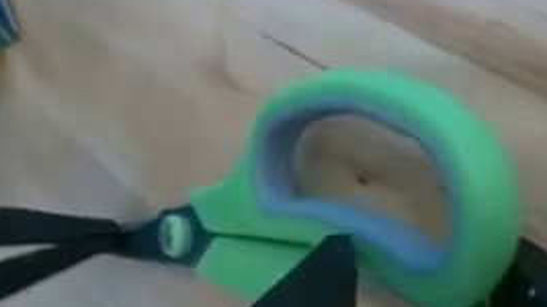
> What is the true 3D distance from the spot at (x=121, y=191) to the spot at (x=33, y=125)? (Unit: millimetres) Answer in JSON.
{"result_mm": 70}
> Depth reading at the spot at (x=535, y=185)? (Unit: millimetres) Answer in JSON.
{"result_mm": 111}
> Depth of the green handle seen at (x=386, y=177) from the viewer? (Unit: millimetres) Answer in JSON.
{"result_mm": 140}
